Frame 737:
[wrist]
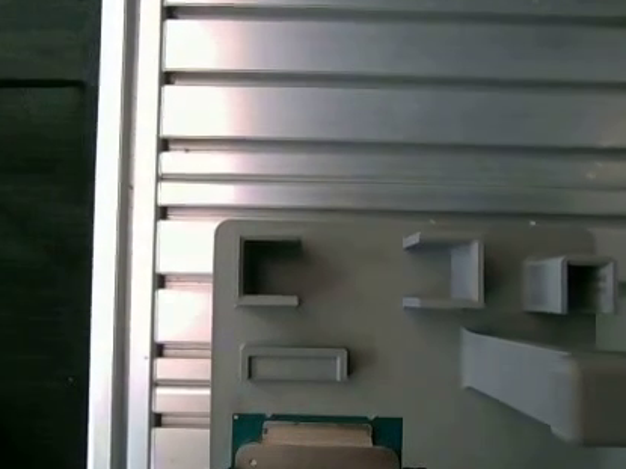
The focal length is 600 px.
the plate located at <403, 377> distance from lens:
337 millimeters
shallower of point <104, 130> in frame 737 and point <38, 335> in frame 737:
Point <104, 130> in frame 737
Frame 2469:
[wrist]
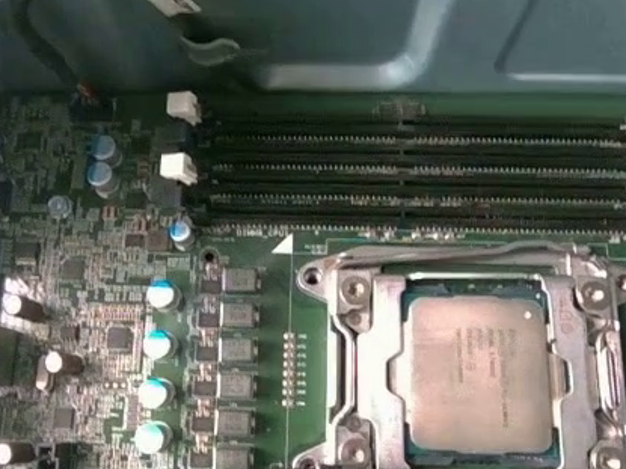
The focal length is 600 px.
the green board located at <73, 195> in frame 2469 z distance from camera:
190 millimeters
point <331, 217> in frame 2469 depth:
187 millimeters
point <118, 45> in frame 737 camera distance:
350 millimeters
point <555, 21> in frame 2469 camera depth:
169 millimeters
